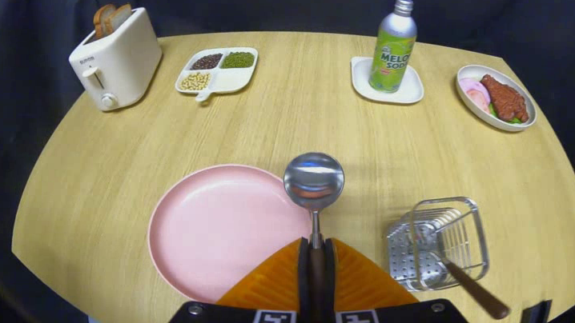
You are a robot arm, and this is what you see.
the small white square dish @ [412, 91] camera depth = 427 millimetres
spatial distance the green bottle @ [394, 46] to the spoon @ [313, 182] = 320 millimetres
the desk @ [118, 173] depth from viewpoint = 363 millimetres
